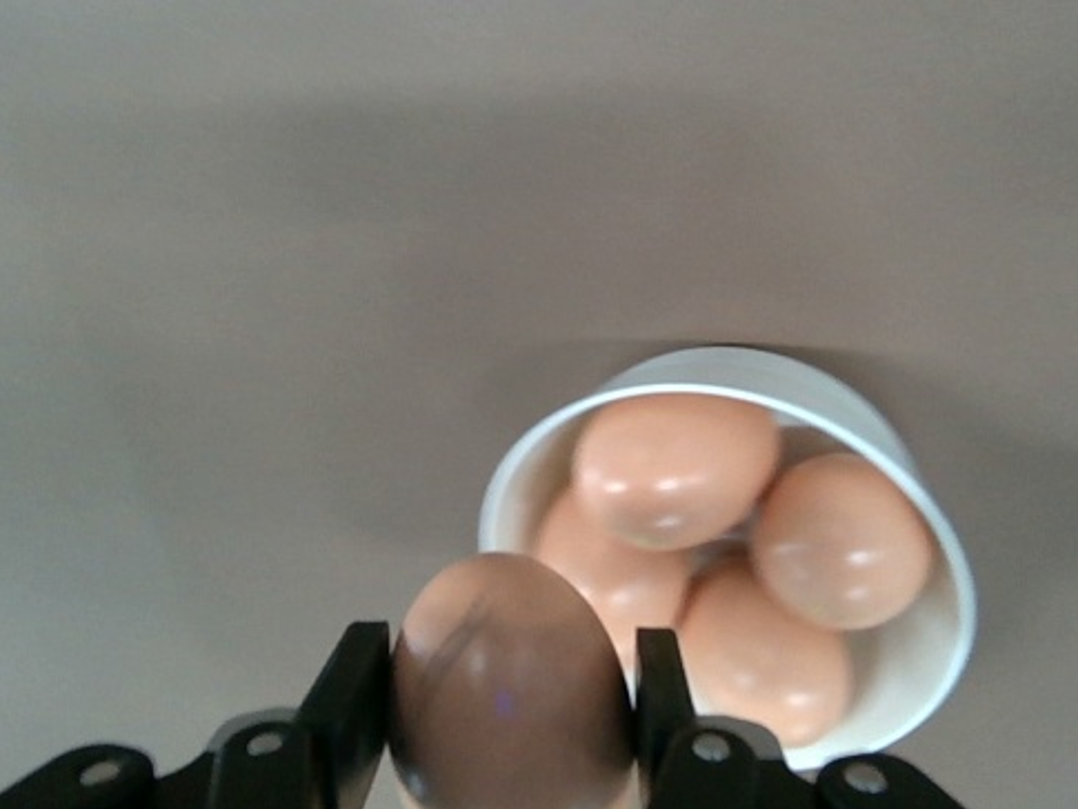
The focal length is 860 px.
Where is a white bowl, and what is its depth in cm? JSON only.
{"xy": [910, 661], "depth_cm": 21.6}
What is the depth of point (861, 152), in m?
0.201
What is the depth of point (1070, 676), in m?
0.245
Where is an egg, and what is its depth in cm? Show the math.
Location: (672, 467)
Edge pixels: (572, 471), (772, 471)
Size in pixels = 772 - 572 = 200 px
True size ≈ 4.9 cm
Depth = focal length * true size / size in pixels = 860 * 4.9 / 200 = 21.1 cm
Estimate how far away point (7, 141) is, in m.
0.283
